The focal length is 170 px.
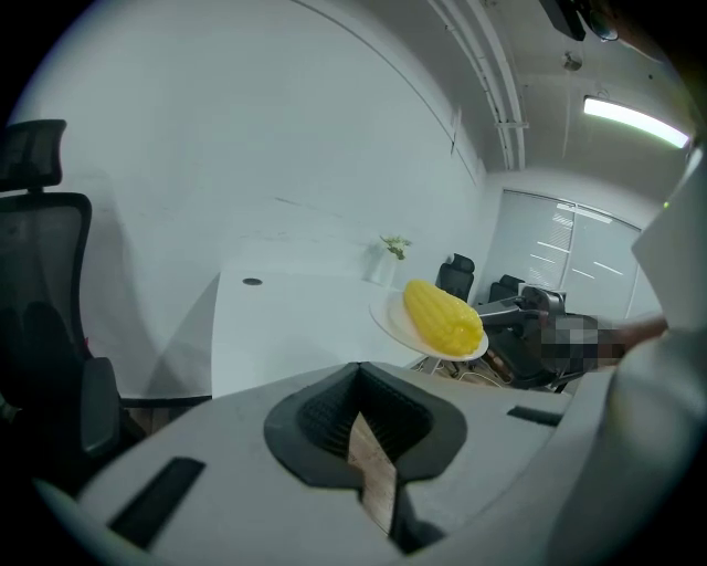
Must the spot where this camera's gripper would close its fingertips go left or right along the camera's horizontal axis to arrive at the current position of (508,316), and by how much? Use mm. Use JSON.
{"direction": "right", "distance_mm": 184}

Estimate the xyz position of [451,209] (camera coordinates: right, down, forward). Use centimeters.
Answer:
(98.3, -76.3, 150.2)

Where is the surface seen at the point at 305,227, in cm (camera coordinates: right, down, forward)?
(-22.8, -25.4, 71.5)

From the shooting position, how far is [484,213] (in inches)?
85.93

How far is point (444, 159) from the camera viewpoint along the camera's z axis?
1196 mm

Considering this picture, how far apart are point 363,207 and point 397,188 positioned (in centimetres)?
30.8

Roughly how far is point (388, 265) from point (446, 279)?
1.21m

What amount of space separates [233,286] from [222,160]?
458 millimetres

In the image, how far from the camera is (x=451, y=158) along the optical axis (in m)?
1.25

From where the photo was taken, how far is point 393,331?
0.541ft

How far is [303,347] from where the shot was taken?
0.31 meters

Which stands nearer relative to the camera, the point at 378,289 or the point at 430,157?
the point at 378,289

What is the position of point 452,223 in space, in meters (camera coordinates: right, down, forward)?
(1.045, -0.646, 1.605)

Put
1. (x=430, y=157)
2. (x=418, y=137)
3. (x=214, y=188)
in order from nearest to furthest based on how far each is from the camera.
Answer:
(x=214, y=188) → (x=418, y=137) → (x=430, y=157)

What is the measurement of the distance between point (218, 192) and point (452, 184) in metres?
1.86

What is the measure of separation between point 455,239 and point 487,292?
3.859 feet

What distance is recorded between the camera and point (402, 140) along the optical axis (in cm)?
85.9

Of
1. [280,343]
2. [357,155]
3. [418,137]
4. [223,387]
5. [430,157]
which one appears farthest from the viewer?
[430,157]

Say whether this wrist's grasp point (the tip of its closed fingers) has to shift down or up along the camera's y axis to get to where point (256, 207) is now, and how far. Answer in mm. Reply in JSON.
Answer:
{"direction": "up", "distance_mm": 350}

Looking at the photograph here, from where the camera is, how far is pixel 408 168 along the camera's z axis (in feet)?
3.17

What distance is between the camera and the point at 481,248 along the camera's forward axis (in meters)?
2.26

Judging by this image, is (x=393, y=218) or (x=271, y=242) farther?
(x=393, y=218)

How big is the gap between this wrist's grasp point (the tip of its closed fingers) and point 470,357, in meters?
0.10

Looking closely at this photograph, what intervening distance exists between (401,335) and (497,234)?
9.847 ft

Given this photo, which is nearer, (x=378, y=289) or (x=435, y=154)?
(x=378, y=289)

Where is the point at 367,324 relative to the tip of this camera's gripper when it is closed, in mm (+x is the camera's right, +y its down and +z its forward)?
(26, 68, 372)

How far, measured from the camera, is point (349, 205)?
80.8cm
